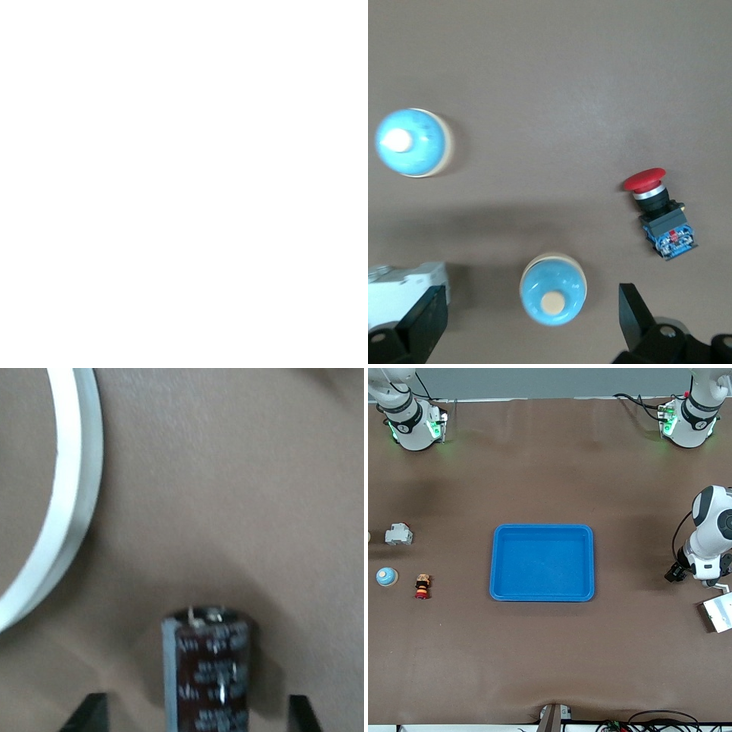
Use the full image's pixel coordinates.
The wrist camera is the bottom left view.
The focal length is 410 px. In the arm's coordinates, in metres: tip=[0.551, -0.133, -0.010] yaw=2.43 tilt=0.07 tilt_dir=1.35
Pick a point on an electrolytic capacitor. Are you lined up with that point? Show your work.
Electrolytic capacitor: pixel (209, 685)
Going straight down, the gripper lands at: (196, 725)
Gap right in the image ≈ 0.006 m
Gap up in the image ≈ 0.030 m
Image right, in the arm's axes = (cos(yaw), sin(yaw)) = (cos(2.43), sin(2.43)) = (-0.757, 0.653)
Image up, in the arm's axes = (-sin(yaw), cos(yaw)) = (-0.653, -0.757)
Move = gap right * image right + gap up * image up = 0.006 * (-0.757, 0.653) + 0.030 * (-0.653, -0.757) = (-0.024, -0.019) m
New position = tip + move = (0.551, -0.133) + (-0.024, -0.019) = (0.527, -0.152) m
Distance to move = sqrt((-0.024)^2 + (-0.019)^2) = 0.031 m
Lined up (within 0.02 m)? 0.031 >= 0.02, so no
